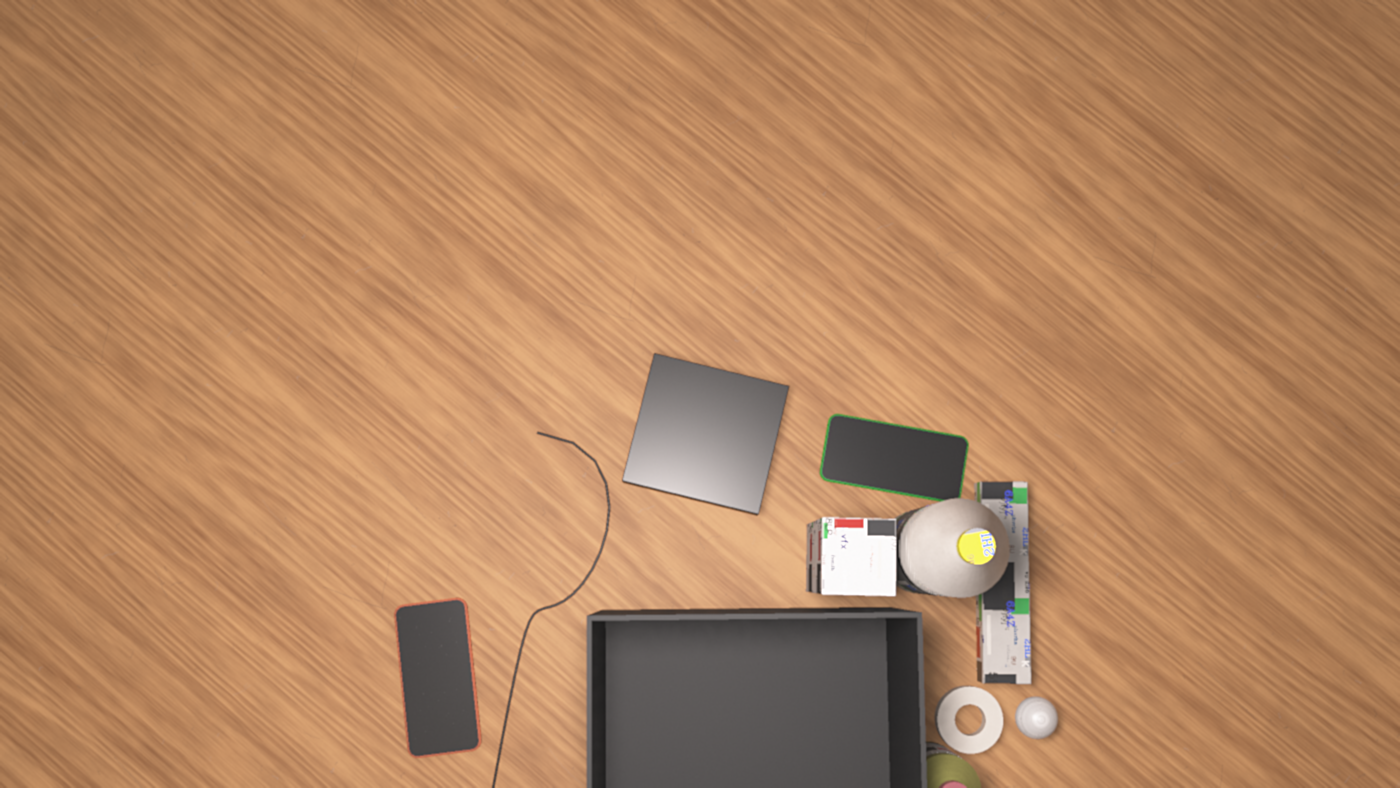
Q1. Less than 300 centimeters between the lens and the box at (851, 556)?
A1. Yes.

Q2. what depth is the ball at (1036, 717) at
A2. ~148 centimeters.

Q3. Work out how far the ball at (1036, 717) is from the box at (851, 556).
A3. ~30 centimeters.

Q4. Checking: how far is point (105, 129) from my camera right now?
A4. ~159 centimeters.

